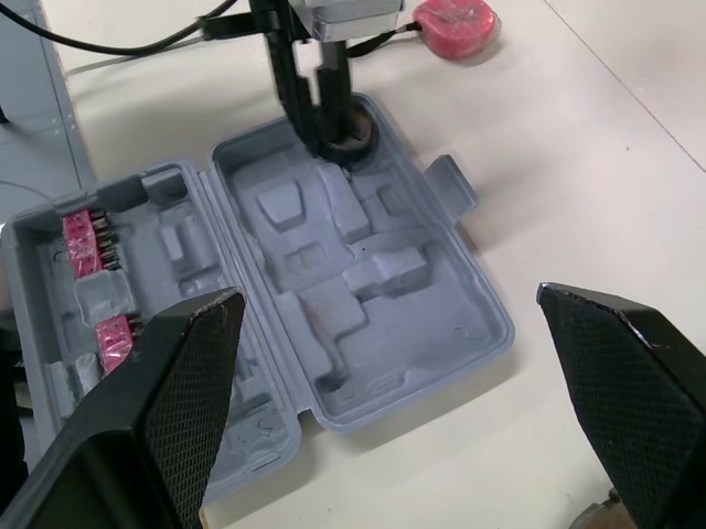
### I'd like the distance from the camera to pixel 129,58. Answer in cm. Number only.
33.9

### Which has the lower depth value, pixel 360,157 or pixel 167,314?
pixel 167,314

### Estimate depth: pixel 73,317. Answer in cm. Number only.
25.2

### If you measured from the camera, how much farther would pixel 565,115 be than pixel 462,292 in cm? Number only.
6.4

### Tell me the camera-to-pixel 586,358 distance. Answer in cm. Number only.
8.4

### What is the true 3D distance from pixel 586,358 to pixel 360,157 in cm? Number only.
22.6

